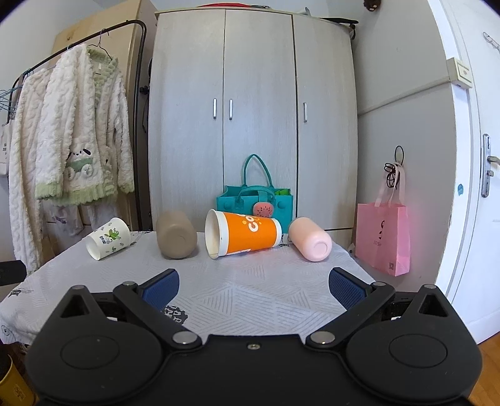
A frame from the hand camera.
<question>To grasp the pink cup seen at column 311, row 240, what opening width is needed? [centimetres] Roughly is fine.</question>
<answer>Roughly 6 cm.</answer>
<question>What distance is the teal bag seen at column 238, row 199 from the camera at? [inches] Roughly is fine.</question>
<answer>Roughly 35 in.</answer>
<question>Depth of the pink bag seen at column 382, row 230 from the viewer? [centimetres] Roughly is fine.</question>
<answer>Roughly 86 cm.</answer>
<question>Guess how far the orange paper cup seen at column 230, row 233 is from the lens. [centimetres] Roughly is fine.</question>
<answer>Roughly 40 cm.</answer>
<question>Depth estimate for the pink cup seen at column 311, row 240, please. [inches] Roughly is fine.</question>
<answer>Roughly 16 in.</answer>
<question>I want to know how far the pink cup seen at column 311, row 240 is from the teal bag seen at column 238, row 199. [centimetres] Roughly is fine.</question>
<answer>Roughly 52 cm.</answer>
